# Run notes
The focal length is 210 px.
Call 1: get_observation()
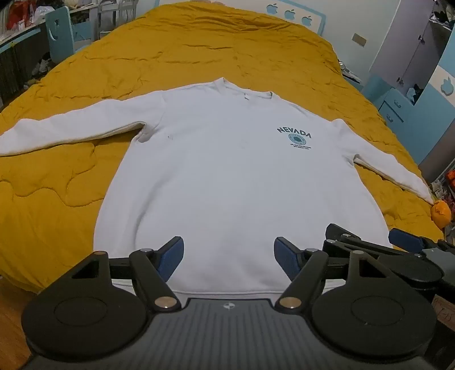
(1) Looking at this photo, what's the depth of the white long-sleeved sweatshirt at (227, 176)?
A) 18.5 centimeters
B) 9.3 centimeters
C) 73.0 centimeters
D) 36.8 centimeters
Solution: D) 36.8 centimeters
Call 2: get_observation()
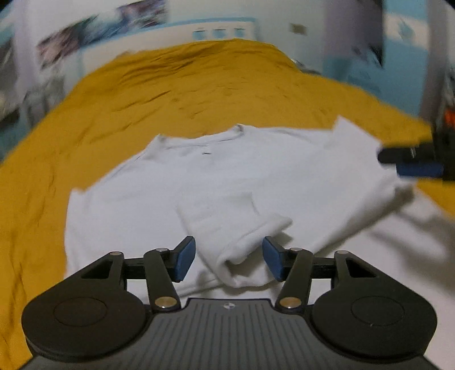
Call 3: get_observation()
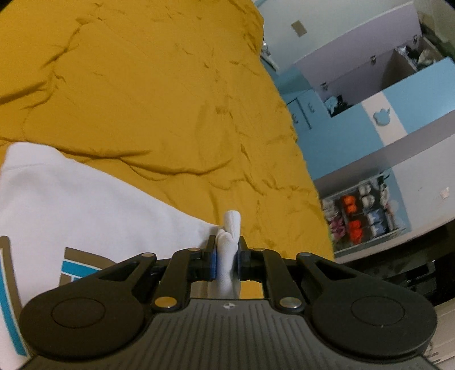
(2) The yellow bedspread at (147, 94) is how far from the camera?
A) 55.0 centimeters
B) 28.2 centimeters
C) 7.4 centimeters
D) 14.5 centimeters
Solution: B) 28.2 centimeters
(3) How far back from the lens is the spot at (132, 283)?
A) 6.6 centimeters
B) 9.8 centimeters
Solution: A) 6.6 centimeters
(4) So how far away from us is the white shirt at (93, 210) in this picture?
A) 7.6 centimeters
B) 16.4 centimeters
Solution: B) 16.4 centimeters
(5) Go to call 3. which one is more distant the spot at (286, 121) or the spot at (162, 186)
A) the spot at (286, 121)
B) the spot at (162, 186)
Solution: A) the spot at (286, 121)
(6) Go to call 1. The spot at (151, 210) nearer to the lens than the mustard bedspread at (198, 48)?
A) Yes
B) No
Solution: A) Yes
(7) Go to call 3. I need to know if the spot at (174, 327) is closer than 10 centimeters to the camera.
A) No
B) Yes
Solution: B) Yes
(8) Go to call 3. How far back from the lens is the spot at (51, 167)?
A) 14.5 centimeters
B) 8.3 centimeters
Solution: A) 14.5 centimeters
